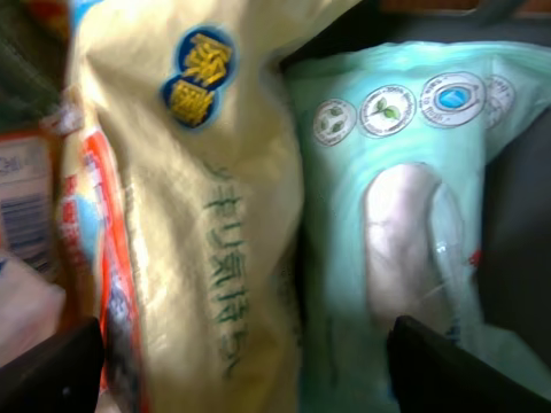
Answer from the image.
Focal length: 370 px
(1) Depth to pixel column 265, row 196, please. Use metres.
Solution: Maybe 0.089 m.
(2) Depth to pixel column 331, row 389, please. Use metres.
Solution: Maybe 0.106 m.
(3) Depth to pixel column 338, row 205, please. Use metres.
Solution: Maybe 0.107 m.
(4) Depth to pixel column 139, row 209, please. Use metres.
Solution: Maybe 0.074 m.
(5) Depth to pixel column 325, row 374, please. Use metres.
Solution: Maybe 0.106 m.
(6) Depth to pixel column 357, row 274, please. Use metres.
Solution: Maybe 0.103 m.
